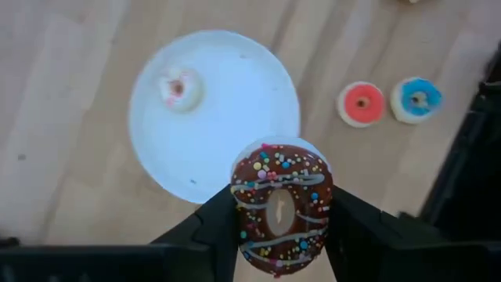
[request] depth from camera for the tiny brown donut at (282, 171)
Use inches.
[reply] Around 3 inches.
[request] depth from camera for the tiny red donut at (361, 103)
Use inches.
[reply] Around 11 inches.
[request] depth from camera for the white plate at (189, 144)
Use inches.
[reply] Around 12 inches.
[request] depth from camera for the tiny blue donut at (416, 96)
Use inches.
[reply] Around 11 inches.
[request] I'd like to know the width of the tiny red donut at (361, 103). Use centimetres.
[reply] Around 5 centimetres.
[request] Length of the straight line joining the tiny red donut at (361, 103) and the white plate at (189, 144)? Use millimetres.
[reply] Around 205 millimetres.
